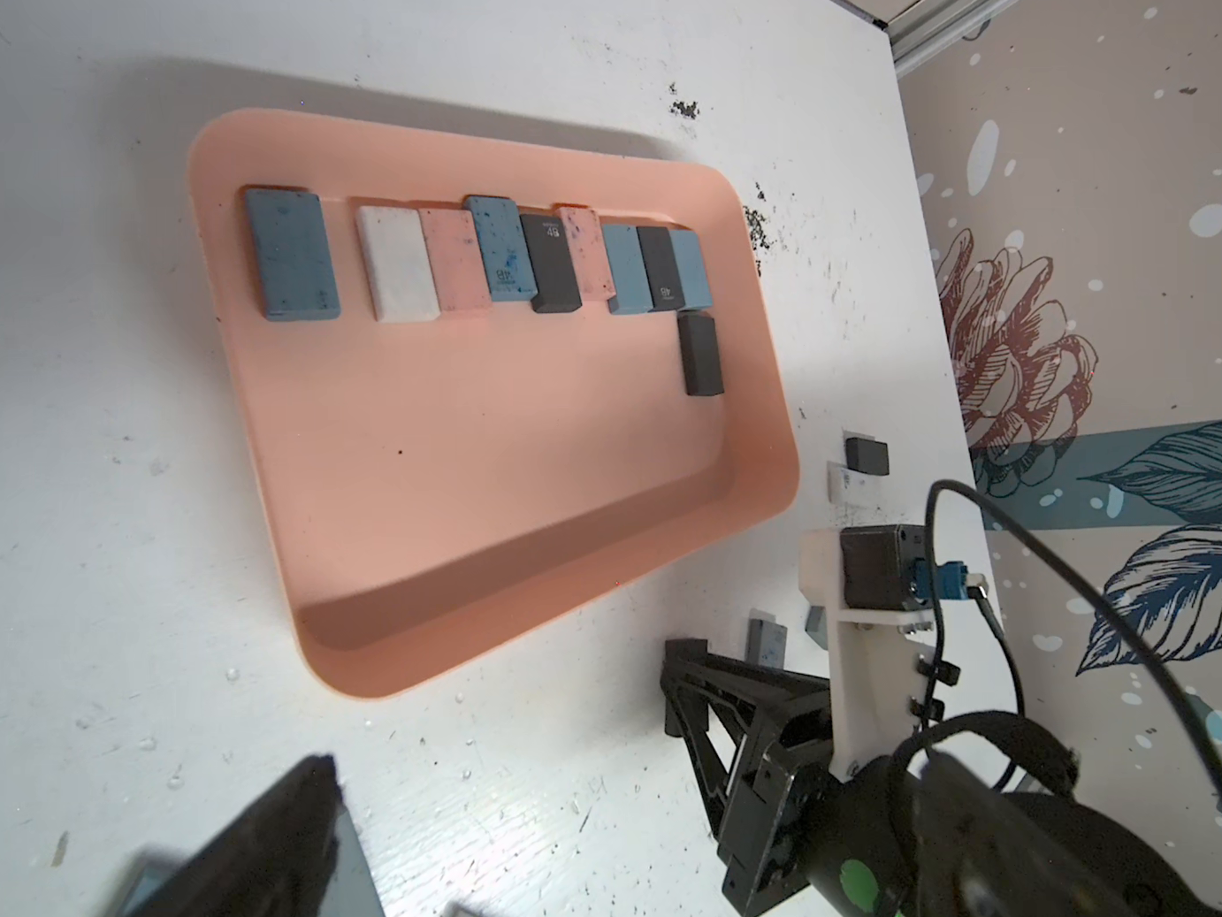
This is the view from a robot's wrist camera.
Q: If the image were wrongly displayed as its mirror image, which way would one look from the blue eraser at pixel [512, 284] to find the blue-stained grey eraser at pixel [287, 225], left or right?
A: Right
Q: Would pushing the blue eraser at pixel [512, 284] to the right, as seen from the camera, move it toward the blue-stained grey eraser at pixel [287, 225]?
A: No
